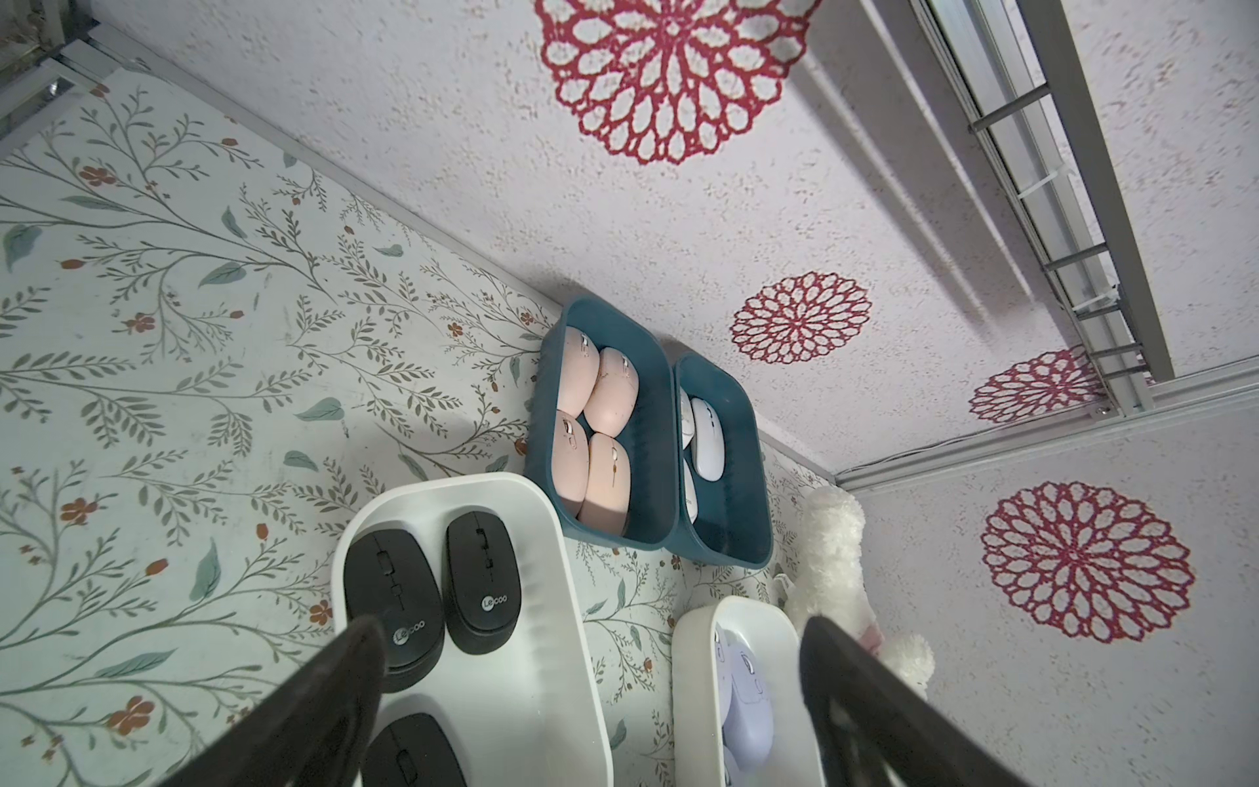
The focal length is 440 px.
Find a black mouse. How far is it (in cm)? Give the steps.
Position in the image: (482, 572)
Endpoints: (444, 583), (519, 583)
Size in pixels = 519 - 444 = 75 px
Real size ≈ 5.7 cm
Distance = focal length * real size / size in pixels = 440 * 5.7 / 75 = 33.4 cm
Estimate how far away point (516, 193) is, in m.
0.464
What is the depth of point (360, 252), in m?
0.405
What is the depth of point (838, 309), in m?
0.568
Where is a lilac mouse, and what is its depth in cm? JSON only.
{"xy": [749, 723], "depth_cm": 44.7}
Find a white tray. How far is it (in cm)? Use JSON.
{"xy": [513, 700], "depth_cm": 34.2}
